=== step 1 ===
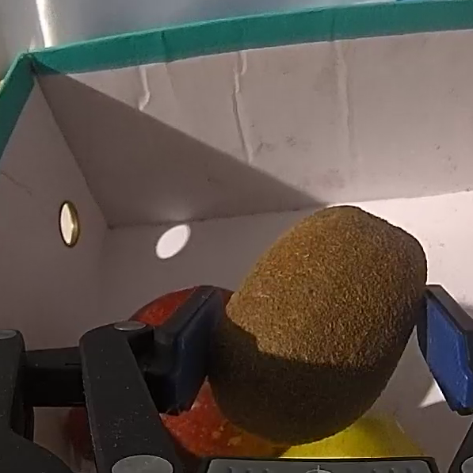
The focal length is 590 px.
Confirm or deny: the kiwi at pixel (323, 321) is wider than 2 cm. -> yes
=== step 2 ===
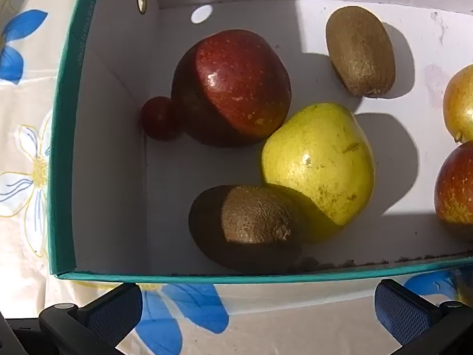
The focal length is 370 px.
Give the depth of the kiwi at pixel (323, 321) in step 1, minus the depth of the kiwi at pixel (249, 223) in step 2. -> -3 cm
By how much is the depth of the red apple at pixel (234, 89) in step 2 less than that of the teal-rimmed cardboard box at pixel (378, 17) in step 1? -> 4 cm
